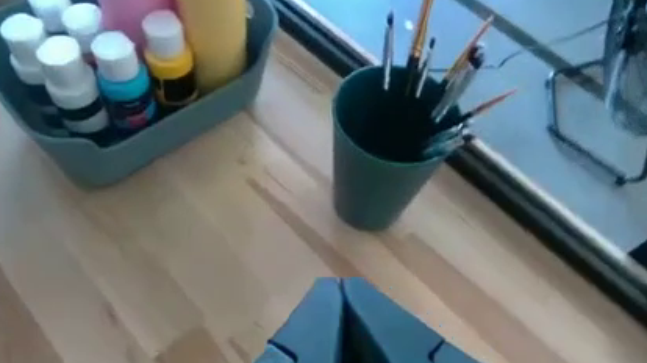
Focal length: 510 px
Query: Report the longest visible dimension of the blue bottle seen at (124, 80). Reply in plain English.
Result: My estimate is 2.9 inches.
Query: More than 3 inches wide: is that true of the blue bottle seen at (124, 80)?
Result: no
Query: Let me know the depth of the blue bottle seen at (124, 80). Reply in plain English.
Result: That's 13.6 inches.
